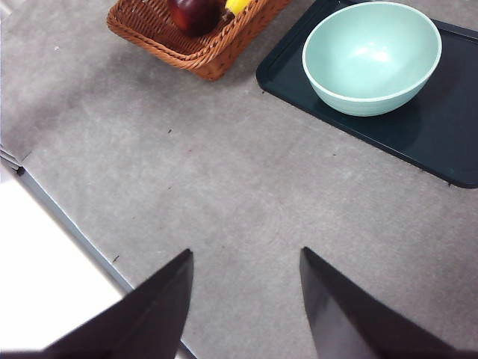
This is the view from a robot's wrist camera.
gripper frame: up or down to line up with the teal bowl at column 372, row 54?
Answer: Up.
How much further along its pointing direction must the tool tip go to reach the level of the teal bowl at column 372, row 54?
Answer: Approximately 28.4 cm.
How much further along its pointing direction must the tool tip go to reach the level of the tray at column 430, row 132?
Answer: Approximately 20.8 cm.
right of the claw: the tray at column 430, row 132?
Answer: Yes.
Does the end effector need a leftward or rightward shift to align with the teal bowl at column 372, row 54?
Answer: Right.
